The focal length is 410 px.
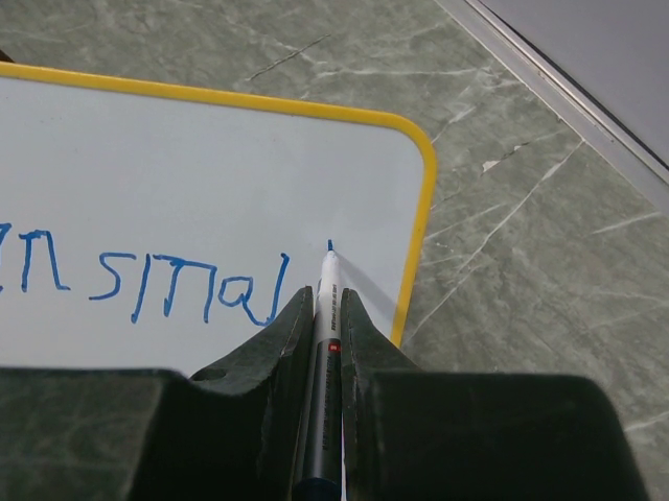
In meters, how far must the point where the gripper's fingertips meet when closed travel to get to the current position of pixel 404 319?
0.077

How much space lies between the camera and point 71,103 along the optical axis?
177 millimetres

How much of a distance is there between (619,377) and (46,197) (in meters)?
0.401

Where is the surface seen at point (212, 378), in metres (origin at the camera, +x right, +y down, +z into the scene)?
(-0.023, 0.023, 0.073)

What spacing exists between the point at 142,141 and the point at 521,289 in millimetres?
301

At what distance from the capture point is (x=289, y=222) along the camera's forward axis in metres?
0.196

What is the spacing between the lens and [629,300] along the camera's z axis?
1.115 ft

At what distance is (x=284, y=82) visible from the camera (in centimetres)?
42.4

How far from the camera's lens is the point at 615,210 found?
36.5cm

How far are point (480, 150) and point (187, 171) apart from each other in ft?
0.952

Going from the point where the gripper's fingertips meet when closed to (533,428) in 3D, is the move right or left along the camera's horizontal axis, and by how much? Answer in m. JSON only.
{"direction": "right", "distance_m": 0.020}

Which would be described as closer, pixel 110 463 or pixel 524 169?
pixel 110 463

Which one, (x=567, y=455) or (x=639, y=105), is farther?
(x=639, y=105)

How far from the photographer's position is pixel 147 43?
450 millimetres

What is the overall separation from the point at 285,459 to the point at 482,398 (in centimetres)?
6.1

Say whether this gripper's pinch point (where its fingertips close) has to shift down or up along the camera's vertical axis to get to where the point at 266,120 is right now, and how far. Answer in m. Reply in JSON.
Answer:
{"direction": "up", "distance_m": 0.074}

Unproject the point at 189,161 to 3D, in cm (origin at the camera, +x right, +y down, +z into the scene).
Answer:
(-6.9, -4.0, 18.6)

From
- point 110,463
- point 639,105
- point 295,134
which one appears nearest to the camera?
point 110,463

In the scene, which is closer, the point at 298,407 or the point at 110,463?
the point at 110,463

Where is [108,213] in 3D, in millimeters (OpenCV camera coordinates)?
(-113, -17, 198)

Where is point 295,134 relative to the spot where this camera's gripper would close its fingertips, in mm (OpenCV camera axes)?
(-16, -69, 30)

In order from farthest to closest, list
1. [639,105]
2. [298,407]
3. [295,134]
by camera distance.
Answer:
[639,105] > [295,134] > [298,407]

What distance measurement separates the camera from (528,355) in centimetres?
33.0

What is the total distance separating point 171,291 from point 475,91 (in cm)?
34.7

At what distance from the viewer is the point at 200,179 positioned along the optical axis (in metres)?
0.189

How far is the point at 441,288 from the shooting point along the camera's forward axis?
0.350m

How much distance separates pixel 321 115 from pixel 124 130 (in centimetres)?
8.8
